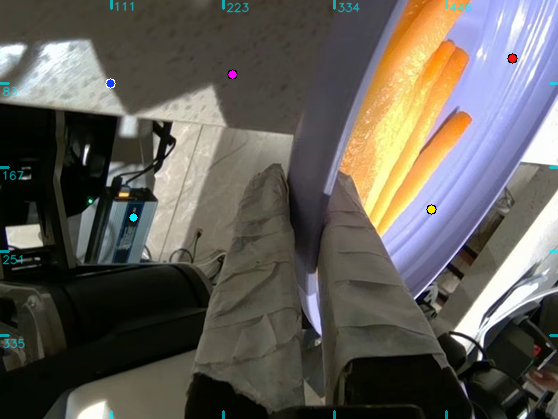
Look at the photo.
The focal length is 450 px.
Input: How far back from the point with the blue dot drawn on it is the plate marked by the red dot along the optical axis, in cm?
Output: 6 cm
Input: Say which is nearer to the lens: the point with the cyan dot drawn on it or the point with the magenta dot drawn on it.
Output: The point with the magenta dot drawn on it
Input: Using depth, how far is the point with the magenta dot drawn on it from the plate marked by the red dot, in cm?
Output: 13 cm
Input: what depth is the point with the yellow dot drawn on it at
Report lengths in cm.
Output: 24 cm
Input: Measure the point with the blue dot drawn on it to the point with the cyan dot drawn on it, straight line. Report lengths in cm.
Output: 77 cm
